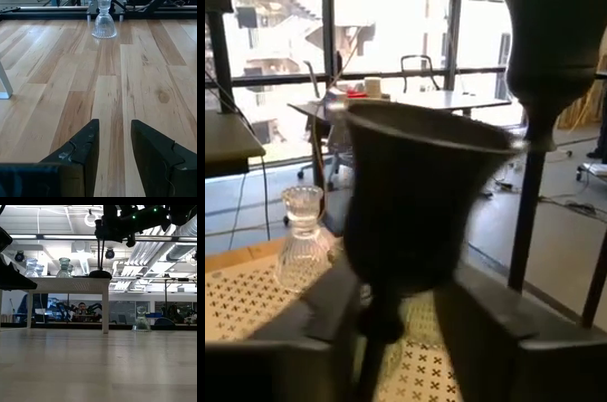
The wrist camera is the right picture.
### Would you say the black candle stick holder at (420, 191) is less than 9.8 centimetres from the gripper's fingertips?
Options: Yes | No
Yes

